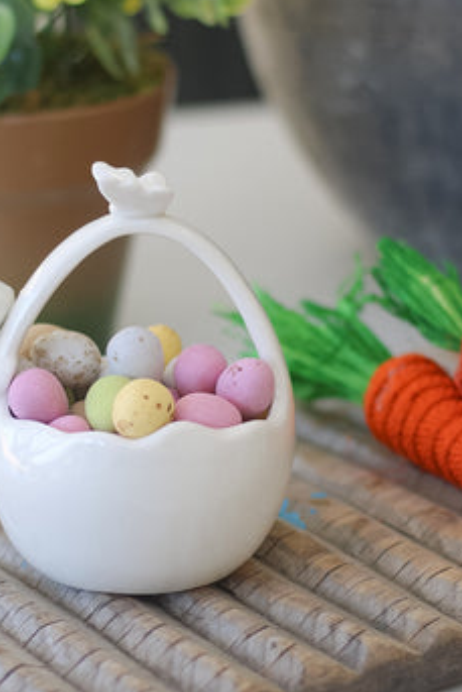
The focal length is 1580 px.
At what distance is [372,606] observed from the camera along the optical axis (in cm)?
58

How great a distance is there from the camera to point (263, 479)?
0.57 m

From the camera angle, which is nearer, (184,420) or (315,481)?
(184,420)

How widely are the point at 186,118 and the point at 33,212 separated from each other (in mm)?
582

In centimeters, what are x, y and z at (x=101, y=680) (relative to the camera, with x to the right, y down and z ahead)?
(-4, 11, 53)

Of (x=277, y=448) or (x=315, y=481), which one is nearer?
(x=277, y=448)

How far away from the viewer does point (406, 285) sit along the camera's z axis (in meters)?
0.77

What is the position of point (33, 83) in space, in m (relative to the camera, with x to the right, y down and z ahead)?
(-0.10, -0.13, 0.78)

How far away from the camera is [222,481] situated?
558mm

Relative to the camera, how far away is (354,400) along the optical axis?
752mm

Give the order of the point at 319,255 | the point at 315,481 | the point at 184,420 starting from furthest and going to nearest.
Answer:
the point at 319,255 > the point at 315,481 > the point at 184,420

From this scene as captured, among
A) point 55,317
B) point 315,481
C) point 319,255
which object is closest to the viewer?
point 315,481

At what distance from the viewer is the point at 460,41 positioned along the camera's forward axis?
2.88ft

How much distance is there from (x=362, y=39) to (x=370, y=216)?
133mm

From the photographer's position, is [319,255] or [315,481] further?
[319,255]

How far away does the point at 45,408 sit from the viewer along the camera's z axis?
0.56m

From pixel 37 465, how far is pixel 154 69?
1.22ft

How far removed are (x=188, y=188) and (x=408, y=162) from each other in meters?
0.27

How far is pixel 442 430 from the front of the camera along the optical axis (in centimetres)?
68

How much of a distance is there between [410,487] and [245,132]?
672 mm

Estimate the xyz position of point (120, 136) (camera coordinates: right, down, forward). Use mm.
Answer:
(-57, -108, 813)

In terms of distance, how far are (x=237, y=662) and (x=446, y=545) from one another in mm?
130

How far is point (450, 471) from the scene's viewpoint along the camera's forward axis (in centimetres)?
68
